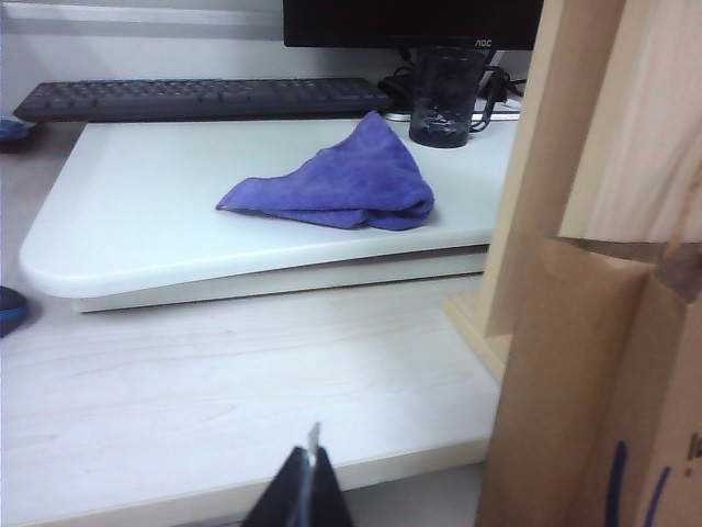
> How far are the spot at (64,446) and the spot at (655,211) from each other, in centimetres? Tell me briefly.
33.7cm or so.
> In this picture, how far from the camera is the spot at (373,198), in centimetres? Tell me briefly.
38.1cm from the camera.
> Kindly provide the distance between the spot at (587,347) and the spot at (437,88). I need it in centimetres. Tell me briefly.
Close to 43.6cm.
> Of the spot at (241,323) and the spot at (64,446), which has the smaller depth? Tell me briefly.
Should be the spot at (64,446).
